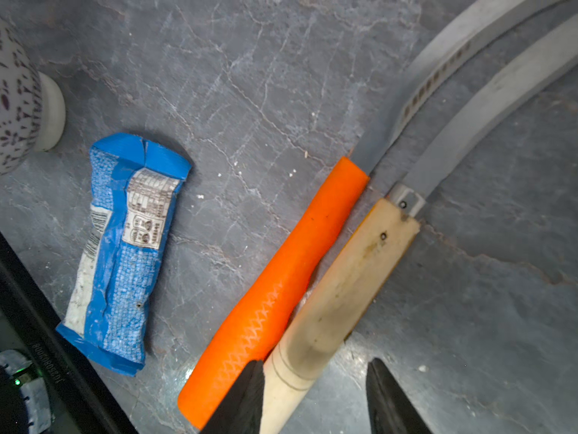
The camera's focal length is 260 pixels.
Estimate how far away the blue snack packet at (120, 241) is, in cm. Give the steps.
Real size ≈ 13.2 cm
Edge pixels: (92, 360), (145, 139)
Size in the image = √((145 − 92)² + (360 − 139)²) = 227 px
Depth = focal length × real size / size in the image = 260 × 13.2 / 227 = 15.1 cm
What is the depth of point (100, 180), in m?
0.143
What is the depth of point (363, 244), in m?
0.101
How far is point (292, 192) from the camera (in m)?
0.129
